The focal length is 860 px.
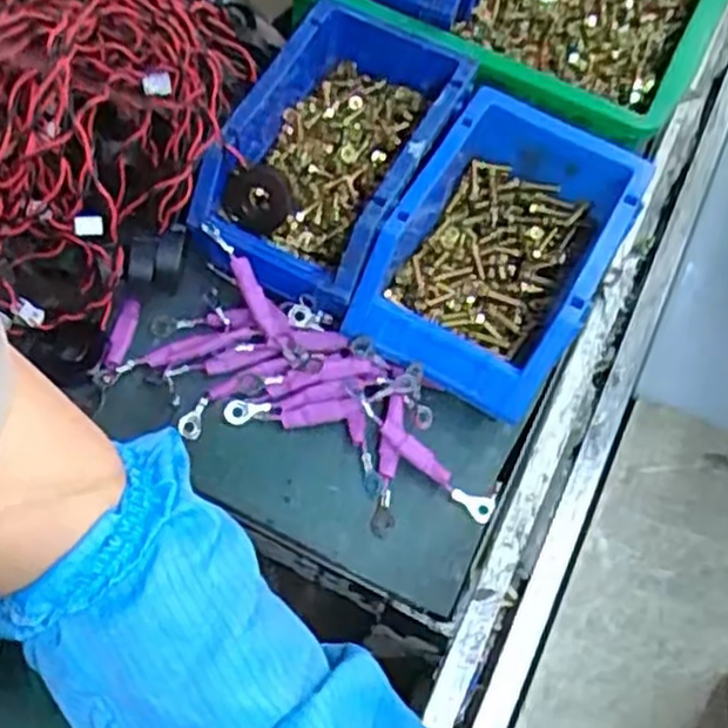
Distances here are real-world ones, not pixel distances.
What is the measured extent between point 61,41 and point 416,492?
27.5cm

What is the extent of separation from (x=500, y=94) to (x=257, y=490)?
0.255 metres

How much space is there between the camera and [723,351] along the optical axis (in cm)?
54.9

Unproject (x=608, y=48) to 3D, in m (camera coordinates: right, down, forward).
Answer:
(0.151, -0.195, 0.554)

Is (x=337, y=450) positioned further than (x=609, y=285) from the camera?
No

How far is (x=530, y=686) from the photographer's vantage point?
16.91 inches

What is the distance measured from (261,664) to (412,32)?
36.6cm

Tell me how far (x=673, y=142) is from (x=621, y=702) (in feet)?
1.292

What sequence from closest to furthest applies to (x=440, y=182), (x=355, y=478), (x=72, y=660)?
1. (x=72, y=660)
2. (x=355, y=478)
3. (x=440, y=182)

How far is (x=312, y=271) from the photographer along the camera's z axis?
46.3cm

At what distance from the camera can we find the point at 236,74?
487 mm

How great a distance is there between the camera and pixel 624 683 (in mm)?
436

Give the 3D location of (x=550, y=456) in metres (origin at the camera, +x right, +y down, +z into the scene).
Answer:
(0.105, 0.053, 0.493)

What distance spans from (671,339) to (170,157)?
320 mm

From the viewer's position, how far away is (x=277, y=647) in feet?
1.156

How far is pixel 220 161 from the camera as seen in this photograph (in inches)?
17.71

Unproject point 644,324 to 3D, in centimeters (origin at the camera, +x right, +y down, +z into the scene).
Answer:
(17.4, -2.4, 54.9)

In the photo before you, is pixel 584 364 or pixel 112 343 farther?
pixel 584 364

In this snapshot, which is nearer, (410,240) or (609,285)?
(410,240)

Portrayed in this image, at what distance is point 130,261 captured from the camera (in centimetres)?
45.7

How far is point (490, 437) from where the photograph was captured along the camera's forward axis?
18.50 inches

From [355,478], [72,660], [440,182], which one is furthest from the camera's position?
[440,182]

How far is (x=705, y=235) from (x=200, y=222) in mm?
338
